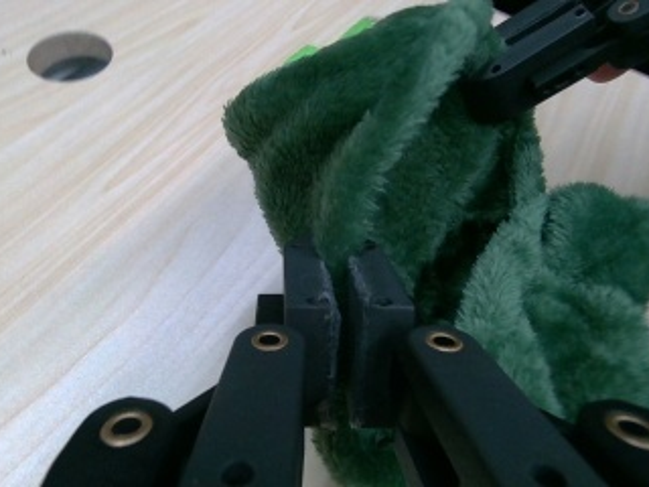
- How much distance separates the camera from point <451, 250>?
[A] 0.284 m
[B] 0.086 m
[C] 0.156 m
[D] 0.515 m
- C
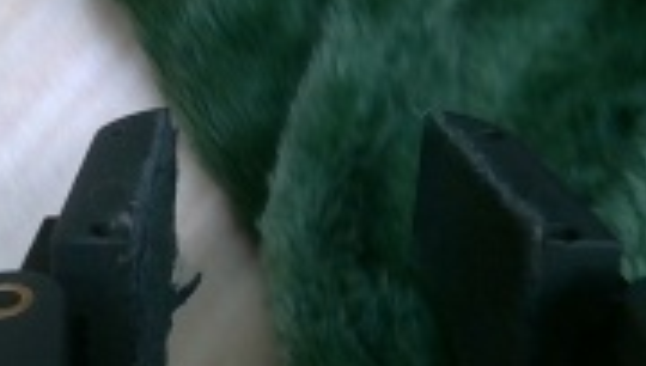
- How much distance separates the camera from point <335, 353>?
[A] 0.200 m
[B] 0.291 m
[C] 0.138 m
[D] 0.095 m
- D
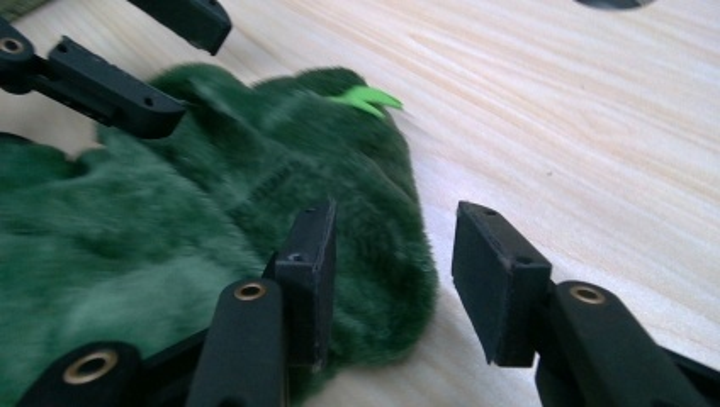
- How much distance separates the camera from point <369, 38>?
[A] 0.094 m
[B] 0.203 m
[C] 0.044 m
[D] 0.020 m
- B
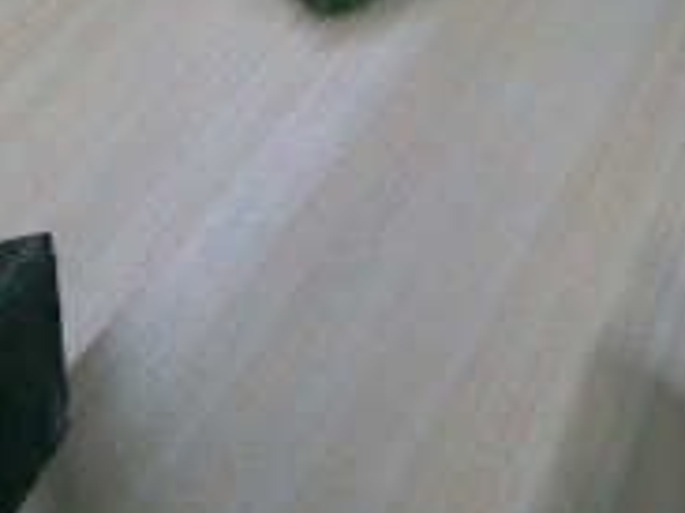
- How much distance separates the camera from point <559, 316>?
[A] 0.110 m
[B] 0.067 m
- A
